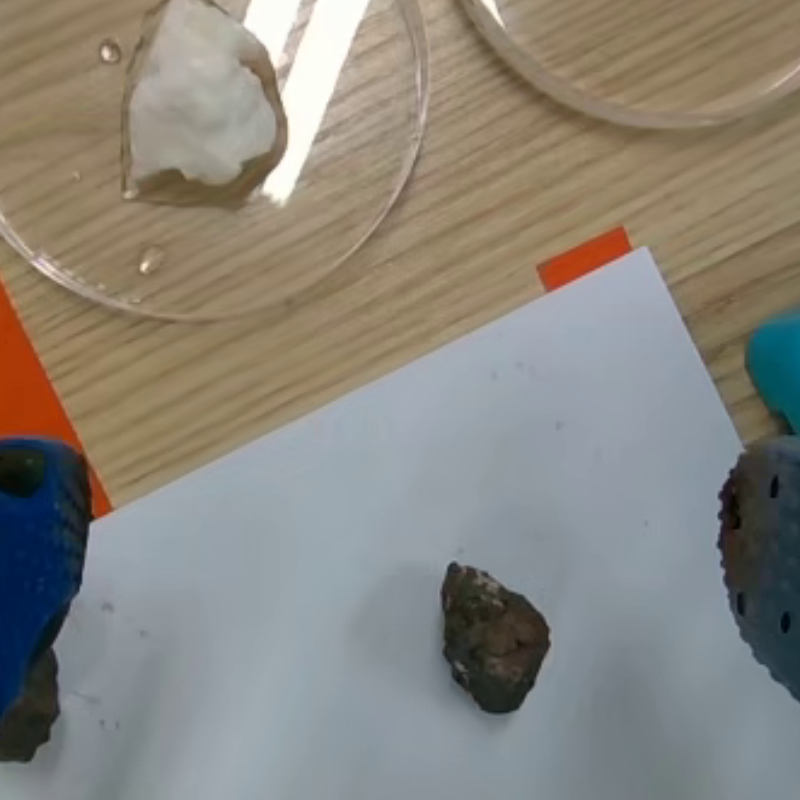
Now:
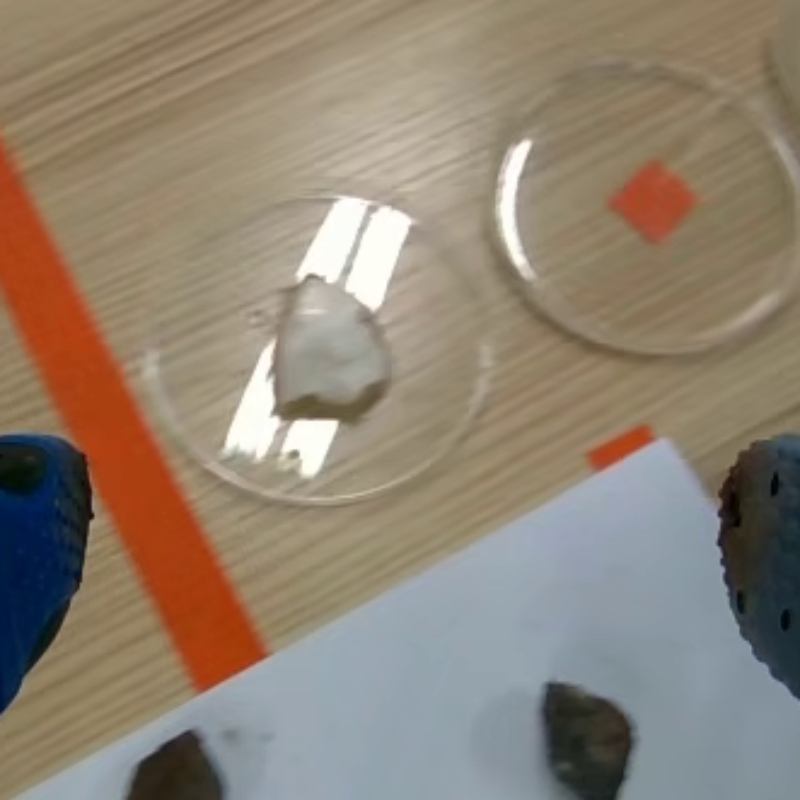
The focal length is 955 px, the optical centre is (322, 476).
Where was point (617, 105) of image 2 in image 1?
out of view
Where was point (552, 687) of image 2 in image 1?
[454, 570]
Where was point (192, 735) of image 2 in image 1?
hidden
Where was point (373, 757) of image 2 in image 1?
[234, 639]
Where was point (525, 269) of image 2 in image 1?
out of view
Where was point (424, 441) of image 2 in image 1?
[324, 238]
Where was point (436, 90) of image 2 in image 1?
out of view
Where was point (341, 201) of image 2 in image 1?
out of view
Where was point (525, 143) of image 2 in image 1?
out of view
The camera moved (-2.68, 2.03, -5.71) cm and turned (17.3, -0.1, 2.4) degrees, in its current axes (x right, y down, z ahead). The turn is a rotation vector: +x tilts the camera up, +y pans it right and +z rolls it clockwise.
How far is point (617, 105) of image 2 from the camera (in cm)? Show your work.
In image 1: out of view, so can't triangulate
Depth by eye ≈ 28.4 cm
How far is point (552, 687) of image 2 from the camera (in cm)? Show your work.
In image 1: (454, 570)
Lens distortion: small
Corrected for the turn = (454, 570) rotated by (-17.3, 0.1, -2.4) degrees = (477, 873)
Disparity in y = 873 - 687 = 186 px
Pixels from centre = 873 - 476 = 397 px
Depth = (focal length × move down - pixels from centre × move ahead) / disparity = (955 × 2.03 - 397 × (-5.71)) / 186 = (1938.65 - (-2266.87)) / 186 = 4205.52 / 186 = 22.6 cm
